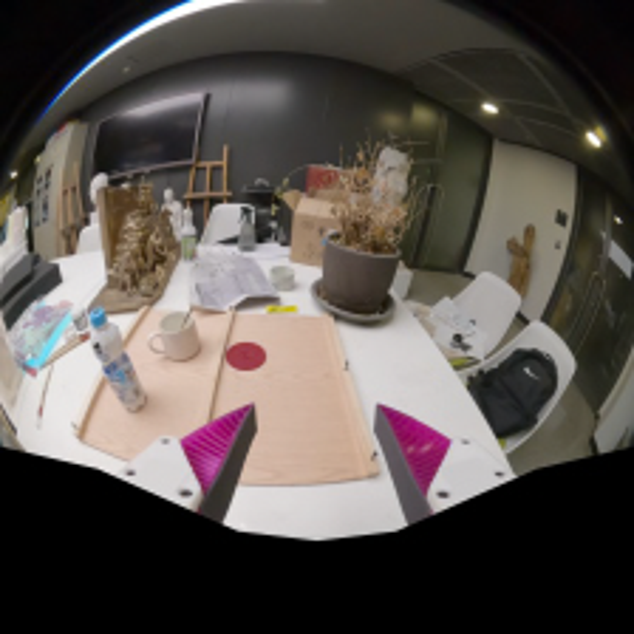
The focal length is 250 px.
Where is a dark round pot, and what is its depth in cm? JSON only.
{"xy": [352, 281], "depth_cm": 66.2}
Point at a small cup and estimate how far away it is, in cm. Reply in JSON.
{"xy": [182, 341], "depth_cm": 46.5}
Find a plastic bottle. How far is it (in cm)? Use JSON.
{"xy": [128, 386], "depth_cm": 32.2}
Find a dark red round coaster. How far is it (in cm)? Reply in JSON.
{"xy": [244, 358], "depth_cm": 52.9}
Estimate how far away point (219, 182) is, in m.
2.135
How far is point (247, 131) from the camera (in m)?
1.901
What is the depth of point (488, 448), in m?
0.372
